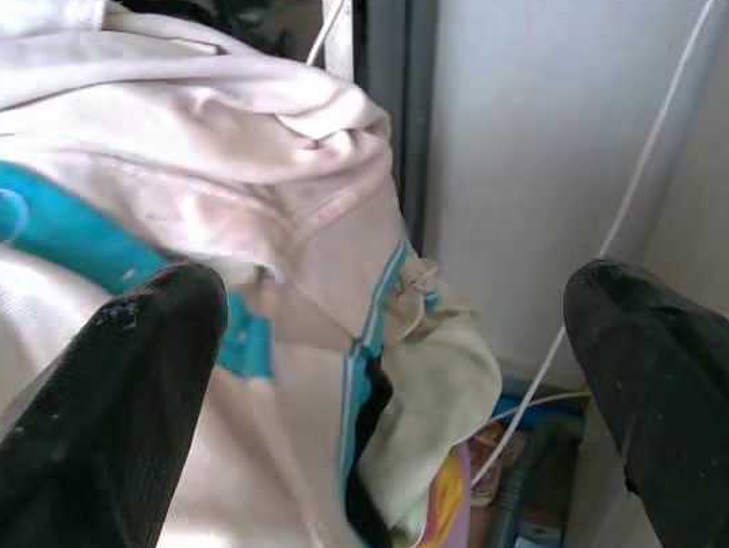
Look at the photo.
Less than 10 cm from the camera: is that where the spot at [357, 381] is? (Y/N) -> N.
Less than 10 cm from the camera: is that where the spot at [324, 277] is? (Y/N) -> N.
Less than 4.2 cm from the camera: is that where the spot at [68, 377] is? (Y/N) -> N.
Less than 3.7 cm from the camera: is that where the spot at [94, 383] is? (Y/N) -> N.
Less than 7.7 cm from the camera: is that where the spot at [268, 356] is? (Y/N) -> N.
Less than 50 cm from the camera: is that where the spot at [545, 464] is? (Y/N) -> N.
